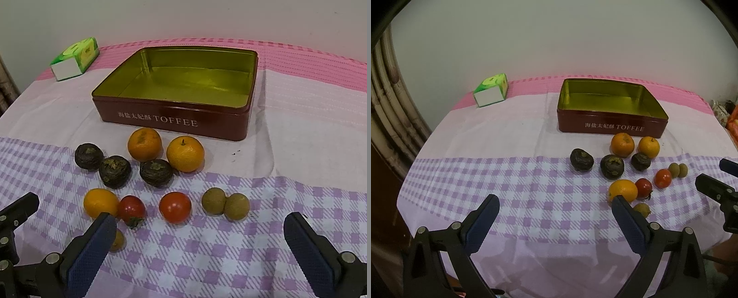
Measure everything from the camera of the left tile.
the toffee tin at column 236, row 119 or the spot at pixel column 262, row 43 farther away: the spot at pixel column 262, row 43
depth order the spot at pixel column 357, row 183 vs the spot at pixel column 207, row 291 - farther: the spot at pixel column 357, row 183
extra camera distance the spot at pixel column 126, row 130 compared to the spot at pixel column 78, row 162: 56mm
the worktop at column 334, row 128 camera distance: 246mm
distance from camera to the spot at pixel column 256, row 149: 243mm
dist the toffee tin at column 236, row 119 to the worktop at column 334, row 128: 164mm
